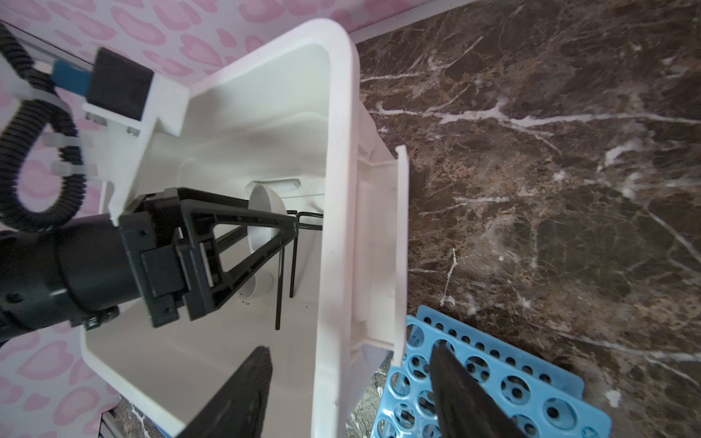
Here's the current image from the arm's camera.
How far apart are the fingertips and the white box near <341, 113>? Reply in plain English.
The fingertips are 10.2 centimeters from the white box near <341, 113>.
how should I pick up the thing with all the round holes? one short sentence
Pinch it by a thin side wall near the top rim.
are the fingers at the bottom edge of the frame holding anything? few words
Nothing clearly held, fingers look open
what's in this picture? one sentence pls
A black robot gripper on another arm reaches into a white plastic bin, with blue perforated baskets beside it on a brown marble-look surface and a pink heart pattern behind.
